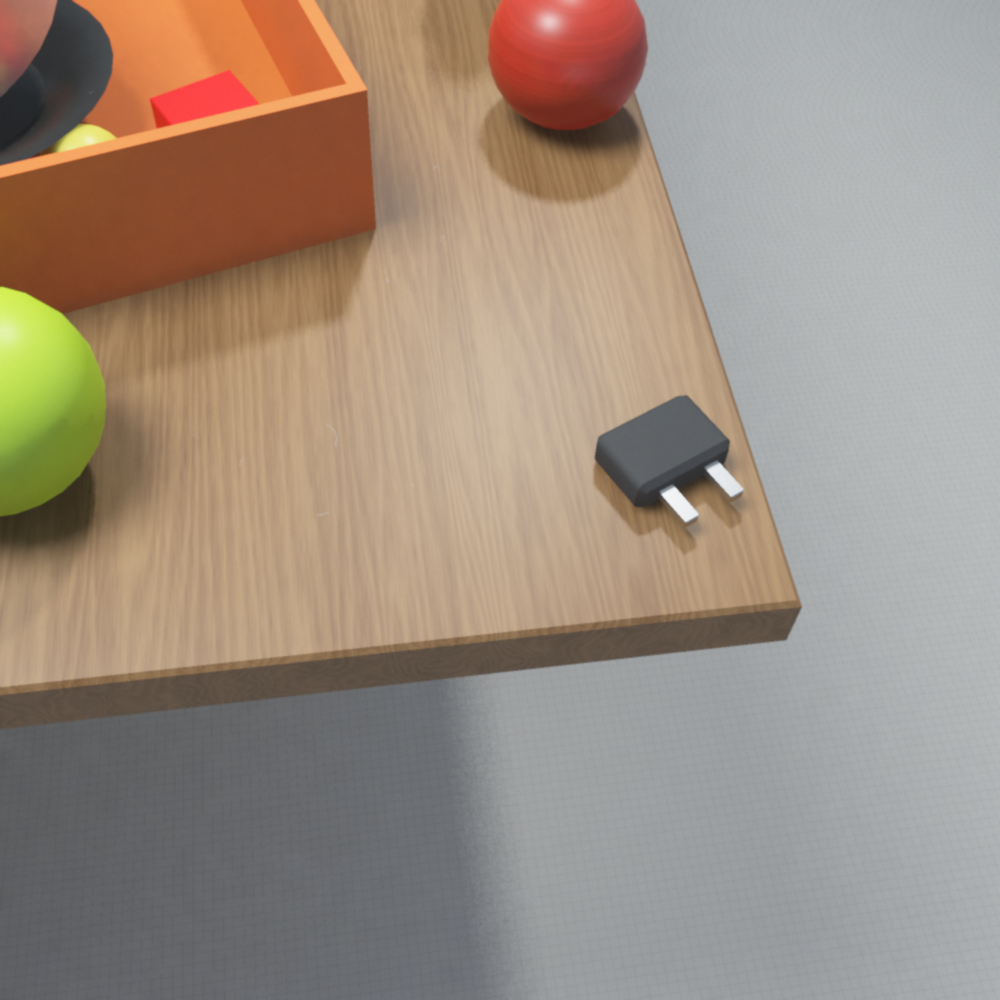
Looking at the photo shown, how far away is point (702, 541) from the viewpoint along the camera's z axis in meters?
0.465

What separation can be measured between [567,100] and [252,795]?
95.4 centimetres

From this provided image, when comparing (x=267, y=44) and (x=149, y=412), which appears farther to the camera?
(x=267, y=44)

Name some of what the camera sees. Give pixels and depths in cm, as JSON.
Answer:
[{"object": "plug", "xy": [667, 456], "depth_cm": 46.9}]

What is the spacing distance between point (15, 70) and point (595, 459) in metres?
0.295

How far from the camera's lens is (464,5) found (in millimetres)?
659

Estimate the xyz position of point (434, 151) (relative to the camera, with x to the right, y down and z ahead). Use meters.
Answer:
(-0.032, -0.168, 0.590)

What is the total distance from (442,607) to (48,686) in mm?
140

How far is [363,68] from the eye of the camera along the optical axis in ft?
2.050

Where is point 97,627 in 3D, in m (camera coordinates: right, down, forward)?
(-0.144, 0.045, 0.436)

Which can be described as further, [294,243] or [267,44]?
[267,44]

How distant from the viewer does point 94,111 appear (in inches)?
23.37

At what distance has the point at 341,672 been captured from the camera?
0.444 metres

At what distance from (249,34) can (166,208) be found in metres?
0.180

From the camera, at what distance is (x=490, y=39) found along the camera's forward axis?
0.573 meters

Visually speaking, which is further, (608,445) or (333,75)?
(333,75)

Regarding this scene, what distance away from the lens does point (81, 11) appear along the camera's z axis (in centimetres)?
57.6

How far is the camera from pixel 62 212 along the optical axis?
1.581ft
